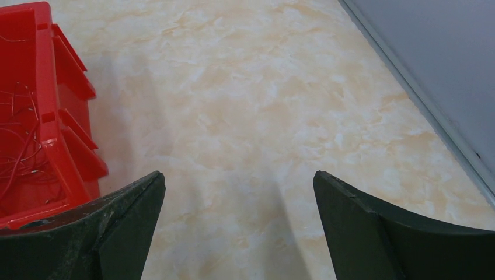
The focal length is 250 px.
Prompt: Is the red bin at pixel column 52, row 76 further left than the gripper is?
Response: yes

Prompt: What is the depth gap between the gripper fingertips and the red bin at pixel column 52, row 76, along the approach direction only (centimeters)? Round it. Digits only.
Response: 6

